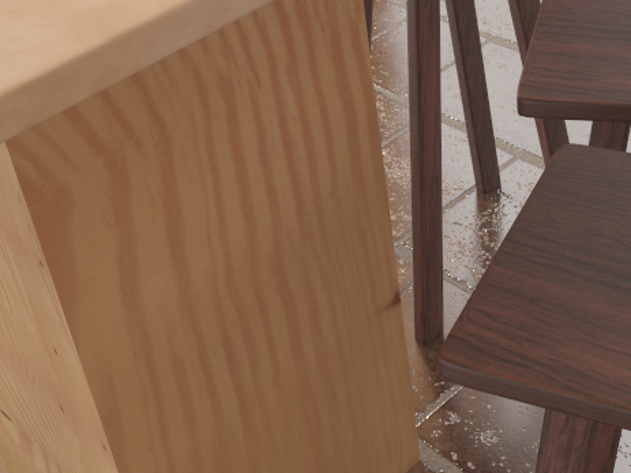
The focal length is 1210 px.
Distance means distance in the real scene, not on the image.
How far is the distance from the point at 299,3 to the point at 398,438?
89 cm

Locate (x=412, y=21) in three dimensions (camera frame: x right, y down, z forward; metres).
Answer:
(0.17, -0.38, 2.08)

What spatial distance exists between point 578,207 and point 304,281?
544mm

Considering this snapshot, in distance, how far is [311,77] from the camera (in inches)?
63.7

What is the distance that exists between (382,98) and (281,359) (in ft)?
4.80

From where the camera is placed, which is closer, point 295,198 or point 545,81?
point 545,81

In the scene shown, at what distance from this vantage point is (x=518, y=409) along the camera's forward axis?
7.42ft

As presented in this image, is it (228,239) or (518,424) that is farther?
(518,424)

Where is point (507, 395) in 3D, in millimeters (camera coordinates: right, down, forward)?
(186, 154, 1172)

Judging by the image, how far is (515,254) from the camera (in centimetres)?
130

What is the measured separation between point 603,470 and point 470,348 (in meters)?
0.55

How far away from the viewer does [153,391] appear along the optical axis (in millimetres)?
1658

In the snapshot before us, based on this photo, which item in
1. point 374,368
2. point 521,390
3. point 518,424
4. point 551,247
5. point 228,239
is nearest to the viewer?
point 521,390

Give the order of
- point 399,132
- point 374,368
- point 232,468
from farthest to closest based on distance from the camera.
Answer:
point 399,132 > point 374,368 > point 232,468

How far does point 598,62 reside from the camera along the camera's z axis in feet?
5.16

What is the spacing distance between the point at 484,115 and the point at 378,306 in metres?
0.84

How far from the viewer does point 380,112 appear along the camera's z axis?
3106mm

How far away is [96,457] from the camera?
67.9 inches

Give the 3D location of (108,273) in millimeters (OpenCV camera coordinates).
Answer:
(-255, 45, 1516)

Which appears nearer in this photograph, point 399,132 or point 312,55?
point 312,55

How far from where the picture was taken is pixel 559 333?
1.20 meters

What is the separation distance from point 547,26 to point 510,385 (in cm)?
68

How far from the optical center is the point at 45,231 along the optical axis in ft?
4.67
